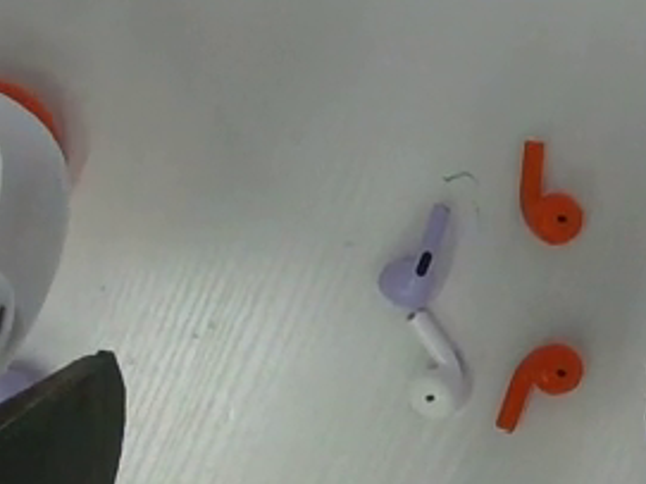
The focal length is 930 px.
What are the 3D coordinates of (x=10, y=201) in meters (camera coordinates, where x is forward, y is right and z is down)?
(0.109, -0.035, -0.004)

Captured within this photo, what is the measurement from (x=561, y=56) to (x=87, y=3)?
0.497 ft

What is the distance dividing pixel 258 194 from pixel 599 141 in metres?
0.106

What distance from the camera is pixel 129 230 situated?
0.997 ft

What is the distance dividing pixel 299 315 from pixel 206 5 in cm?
10.2

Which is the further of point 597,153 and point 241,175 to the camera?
point 241,175

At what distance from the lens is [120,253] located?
304 mm

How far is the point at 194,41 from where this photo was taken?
30.0cm

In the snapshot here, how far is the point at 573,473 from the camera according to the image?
10.86 inches

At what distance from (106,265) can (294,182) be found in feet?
0.221

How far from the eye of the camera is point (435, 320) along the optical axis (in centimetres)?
28.5

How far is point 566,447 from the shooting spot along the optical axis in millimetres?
276

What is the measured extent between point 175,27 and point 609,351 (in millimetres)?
169

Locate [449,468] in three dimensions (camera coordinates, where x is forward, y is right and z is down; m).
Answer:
(0.283, 0.039, 0.070)

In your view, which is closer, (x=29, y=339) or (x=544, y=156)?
(x=544, y=156)

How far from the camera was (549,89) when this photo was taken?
27.8 cm

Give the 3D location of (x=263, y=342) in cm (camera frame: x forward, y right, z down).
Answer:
(29.5, -1.8, 3.2)

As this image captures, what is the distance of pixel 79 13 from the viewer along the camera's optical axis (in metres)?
0.308

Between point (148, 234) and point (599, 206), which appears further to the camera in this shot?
point (148, 234)

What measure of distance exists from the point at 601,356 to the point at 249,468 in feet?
0.379

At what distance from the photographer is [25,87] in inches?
12.17
